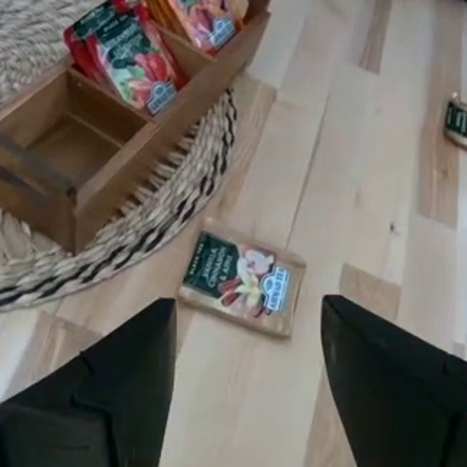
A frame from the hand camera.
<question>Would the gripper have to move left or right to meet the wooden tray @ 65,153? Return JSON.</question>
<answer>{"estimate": "left"}</answer>
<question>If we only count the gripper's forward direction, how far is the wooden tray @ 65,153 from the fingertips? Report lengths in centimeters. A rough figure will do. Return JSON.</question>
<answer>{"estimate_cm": 21}</answer>
